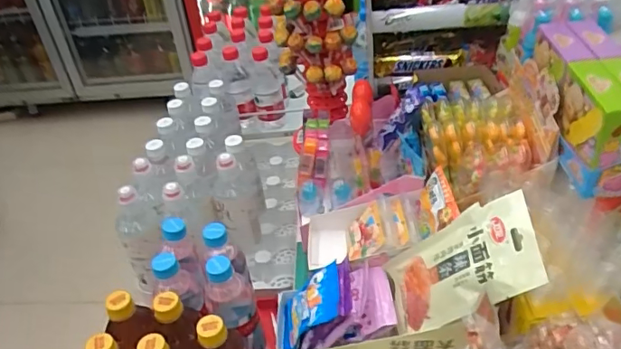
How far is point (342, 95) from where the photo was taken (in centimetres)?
84.4

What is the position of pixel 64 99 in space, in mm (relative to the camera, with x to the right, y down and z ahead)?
(-1226, -372, 2592)

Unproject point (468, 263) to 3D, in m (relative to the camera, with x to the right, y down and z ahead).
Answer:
(0.154, 0.087, 0.506)

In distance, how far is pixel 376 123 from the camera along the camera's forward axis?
79.9cm

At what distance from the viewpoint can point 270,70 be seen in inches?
41.25

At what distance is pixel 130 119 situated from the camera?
2.387 m

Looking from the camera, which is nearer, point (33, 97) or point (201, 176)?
point (201, 176)

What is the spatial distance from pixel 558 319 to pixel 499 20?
0.479 metres

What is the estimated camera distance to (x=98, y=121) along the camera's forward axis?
250.4 centimetres

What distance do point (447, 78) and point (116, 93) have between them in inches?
77.77

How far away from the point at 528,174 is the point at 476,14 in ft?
0.947

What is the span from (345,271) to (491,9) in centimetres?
44.3

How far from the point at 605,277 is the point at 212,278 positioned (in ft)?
1.372

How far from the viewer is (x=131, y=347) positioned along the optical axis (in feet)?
2.004

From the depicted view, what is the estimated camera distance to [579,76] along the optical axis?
523mm

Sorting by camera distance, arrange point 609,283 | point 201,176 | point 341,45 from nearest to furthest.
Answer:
point 609,283 → point 341,45 → point 201,176

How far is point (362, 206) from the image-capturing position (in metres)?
0.665

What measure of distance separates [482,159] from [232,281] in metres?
0.336

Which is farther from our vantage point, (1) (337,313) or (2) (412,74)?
(2) (412,74)

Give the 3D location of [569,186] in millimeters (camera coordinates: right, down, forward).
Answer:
(280, 13, 561)

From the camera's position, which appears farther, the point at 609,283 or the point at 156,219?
the point at 156,219

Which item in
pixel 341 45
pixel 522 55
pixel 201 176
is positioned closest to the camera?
pixel 522 55

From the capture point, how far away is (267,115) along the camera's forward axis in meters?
1.074
